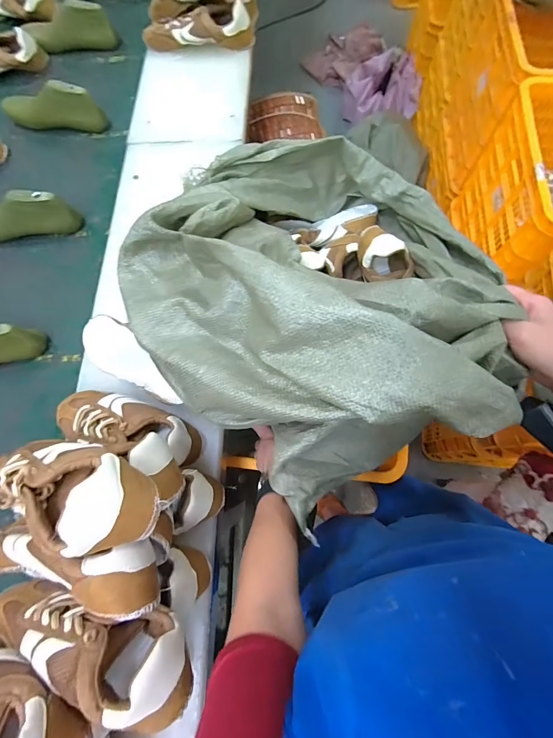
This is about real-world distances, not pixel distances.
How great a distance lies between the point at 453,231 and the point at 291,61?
7.443 ft

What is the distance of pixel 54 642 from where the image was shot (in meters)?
0.34

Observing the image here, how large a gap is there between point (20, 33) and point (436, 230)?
1.09m

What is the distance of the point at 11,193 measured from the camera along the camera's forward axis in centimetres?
63.6

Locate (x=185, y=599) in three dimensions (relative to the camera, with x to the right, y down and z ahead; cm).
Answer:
(-10.7, 27.5, 41.7)

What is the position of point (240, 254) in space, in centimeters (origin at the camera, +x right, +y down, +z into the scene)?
(-3.4, -11.2, 32.9)

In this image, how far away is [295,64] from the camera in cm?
205.7

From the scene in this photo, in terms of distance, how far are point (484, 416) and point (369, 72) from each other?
1913mm

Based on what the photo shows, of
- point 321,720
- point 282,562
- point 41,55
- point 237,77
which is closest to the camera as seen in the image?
point 321,720

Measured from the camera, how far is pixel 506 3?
84.5 centimetres

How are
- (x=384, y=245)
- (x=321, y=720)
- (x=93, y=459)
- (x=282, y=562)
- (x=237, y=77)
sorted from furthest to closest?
(x=237, y=77) → (x=384, y=245) → (x=282, y=562) → (x=93, y=459) → (x=321, y=720)

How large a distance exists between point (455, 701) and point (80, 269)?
794mm

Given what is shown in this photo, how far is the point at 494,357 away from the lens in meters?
0.31

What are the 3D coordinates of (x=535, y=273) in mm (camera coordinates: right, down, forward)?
(560, -206, 711)

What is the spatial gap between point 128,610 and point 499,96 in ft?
4.36

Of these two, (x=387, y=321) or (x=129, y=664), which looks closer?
(x=387, y=321)

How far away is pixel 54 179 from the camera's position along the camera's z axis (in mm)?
763

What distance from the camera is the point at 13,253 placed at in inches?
28.15

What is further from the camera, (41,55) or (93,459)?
(41,55)

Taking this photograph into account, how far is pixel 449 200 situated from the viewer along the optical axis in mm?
1156

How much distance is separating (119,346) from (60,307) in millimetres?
235

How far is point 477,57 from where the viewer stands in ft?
3.31
